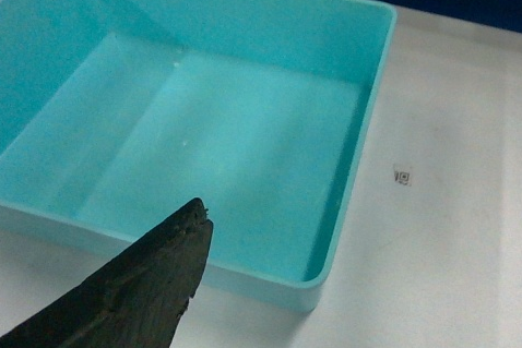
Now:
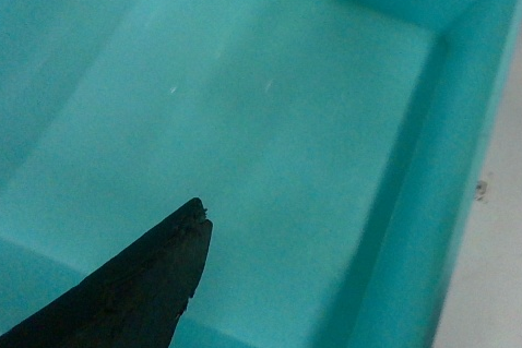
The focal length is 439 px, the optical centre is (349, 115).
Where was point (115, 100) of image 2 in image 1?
[147, 155]
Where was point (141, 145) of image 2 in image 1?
[166, 180]
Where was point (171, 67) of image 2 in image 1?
[183, 130]
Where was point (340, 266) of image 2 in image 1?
[309, 238]
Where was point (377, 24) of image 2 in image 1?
[320, 85]
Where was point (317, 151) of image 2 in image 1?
[286, 168]
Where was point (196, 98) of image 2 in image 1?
[201, 147]
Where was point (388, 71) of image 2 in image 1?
[331, 113]
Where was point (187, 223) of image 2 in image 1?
on the gripper
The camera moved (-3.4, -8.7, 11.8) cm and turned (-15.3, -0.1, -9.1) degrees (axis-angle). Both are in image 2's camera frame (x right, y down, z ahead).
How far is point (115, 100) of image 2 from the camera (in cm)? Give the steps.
Match in image 1: (147, 155)
Lens distortion: small
Without the rotation = (147, 155) rotated by (15.3, 0.1, 9.1) degrees = (149, 4)
Disparity in y = 4 - 100 = -96 px
Pixels from centre = 4 - 115 = -111 px
Depth = (focal length · move down - pixels from centre · move ahead) / disparity = (439 · (-8.7) - (-111) · 11.8) / (-96) = (-3819.3 - (-1309.8)) / (-96) = -2509.5 / (-96) = 26.1 cm
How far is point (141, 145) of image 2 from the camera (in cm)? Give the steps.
Match in image 1: (166, 180)
Lens distortion: small
Without the rotation = (166, 180) rotated by (15.3, 0.1, 9.1) degrees = (167, 33)
Disparity in y = 33 - 145 = -112 px
Pixels from centre = 33 - 115 = -82 px
Depth = (focal length · move down - pixels from centre · move ahead) / disparity = (439 · (-8.7) - (-82) · 11.8) / (-112) = (-3819.3 - (-967.6)) / (-112) = -2851.7 / (-112) = 25.5 cm
